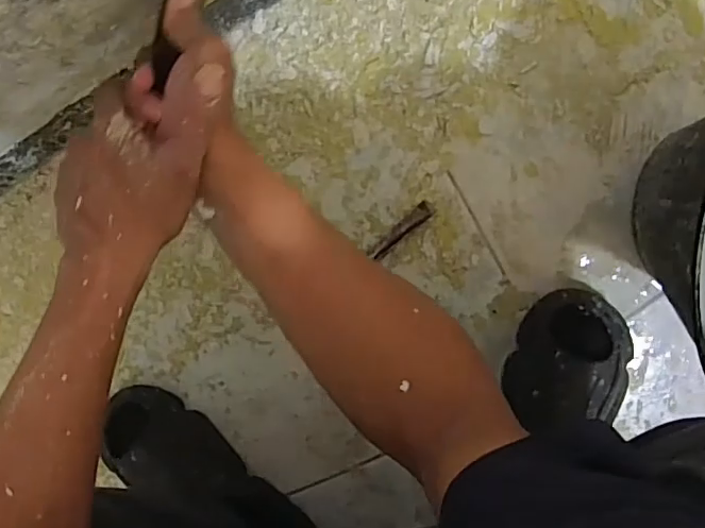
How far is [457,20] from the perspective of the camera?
1.834 ft

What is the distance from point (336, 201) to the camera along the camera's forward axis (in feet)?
1.96

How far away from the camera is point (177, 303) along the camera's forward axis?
629 mm

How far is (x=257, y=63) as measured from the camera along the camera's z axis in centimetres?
57.5

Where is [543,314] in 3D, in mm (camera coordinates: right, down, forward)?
(181, 47, 589)

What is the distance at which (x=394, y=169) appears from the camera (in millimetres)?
588

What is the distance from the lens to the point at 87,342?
334mm

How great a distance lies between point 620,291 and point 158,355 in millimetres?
464

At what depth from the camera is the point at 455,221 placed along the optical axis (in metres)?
0.59

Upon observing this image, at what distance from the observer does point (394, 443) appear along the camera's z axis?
1.322 ft

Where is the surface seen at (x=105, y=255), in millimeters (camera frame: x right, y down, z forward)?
(-138, -4, 347)

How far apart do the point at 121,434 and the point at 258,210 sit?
1.202ft

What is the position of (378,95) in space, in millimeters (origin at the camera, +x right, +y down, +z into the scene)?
(28, -148, 577)

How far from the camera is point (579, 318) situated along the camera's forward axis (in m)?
0.57
